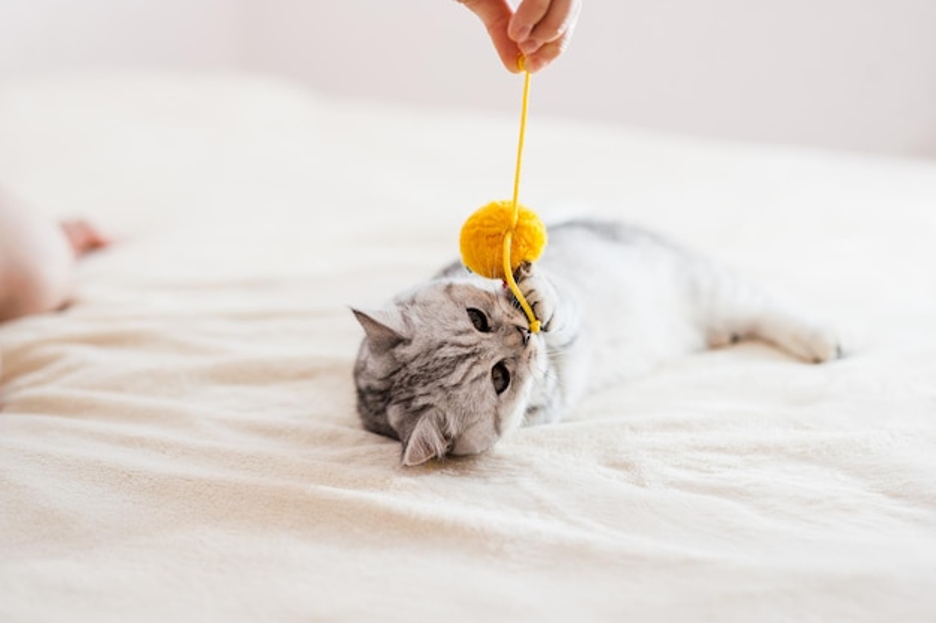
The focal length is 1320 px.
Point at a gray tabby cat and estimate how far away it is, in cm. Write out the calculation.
Pixel: (579, 347)
Edges: (359, 383), (808, 315)
Size in pixels = sqrt((808 - 359)^2 + (383 - 315)^2) = 454 px
True size: about 30.5 cm
Depth = focal length * true size / size in pixels = 1320 * 30.5 / 454 = 88.7 cm
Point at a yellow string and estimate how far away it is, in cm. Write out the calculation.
Pixel: (516, 209)
Edges: (522, 57), (531, 329)
Size in pixels = sqrt((531 - 522)^2 + (329 - 57)^2) = 272 px
True size: about 17.5 cm
Depth = focal length * true size / size in pixels = 1320 * 17.5 / 272 = 84.9 cm
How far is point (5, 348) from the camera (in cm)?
98.0
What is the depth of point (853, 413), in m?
0.852
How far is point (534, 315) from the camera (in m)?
0.854
